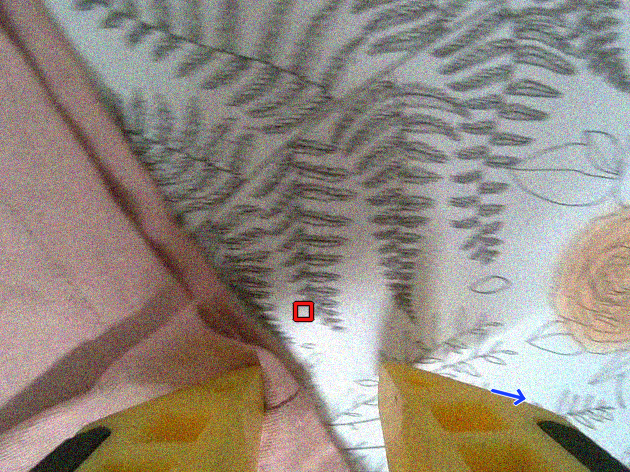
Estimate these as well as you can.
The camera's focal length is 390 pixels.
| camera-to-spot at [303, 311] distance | 9 cm |
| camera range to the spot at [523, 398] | 10 cm |
